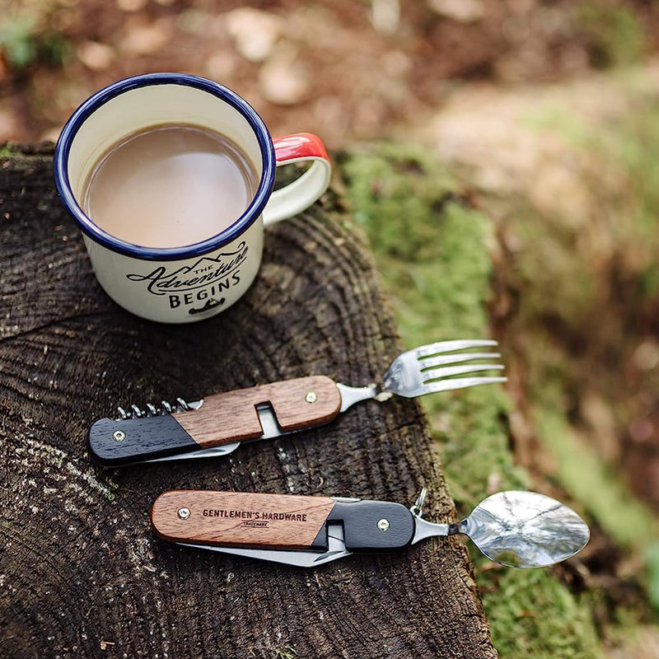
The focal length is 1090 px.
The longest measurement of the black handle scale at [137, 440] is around 1.7 inches.
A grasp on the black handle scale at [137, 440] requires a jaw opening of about 0.7 inches.
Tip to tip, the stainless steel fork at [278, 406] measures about 7.3 inches.
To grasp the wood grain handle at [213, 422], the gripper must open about 0.9 inches.
